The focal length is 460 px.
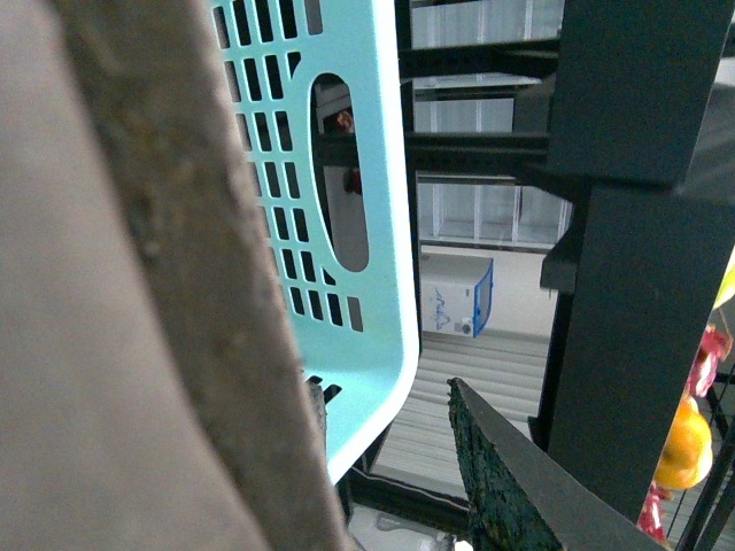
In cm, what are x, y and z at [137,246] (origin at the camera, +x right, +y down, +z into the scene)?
(-3.2, -0.5, 6.4)

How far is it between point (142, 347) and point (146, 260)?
1.2cm

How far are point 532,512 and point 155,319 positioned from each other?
2.33 inches

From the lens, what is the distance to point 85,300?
0.192 ft

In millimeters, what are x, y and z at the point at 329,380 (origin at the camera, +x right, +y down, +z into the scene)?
(-23, 60, 281)

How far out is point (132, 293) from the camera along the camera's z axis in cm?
6.3

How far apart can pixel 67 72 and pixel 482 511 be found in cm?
9.1

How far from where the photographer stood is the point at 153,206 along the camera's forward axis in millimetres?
65

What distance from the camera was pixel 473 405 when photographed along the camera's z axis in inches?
3.31

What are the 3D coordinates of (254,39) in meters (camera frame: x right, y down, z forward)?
(-0.058, -0.125, 0.234)

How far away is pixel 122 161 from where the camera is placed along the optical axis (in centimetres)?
6.3

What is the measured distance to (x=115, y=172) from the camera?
0.205 feet

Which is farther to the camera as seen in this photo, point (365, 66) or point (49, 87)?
point (365, 66)

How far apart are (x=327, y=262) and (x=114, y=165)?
0.689 feet

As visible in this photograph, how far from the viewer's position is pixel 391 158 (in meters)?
0.220

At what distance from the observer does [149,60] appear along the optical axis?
0.208 feet

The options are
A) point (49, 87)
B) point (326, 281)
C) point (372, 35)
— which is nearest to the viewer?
point (49, 87)

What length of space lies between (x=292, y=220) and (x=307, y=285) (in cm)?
4.2

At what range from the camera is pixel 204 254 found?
0.069 metres

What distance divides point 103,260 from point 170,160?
17mm

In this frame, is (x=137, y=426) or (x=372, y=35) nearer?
(x=137, y=426)

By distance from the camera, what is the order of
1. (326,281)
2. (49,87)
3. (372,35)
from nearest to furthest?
1. (49,87)
2. (372,35)
3. (326,281)

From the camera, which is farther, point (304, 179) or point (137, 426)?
point (304, 179)
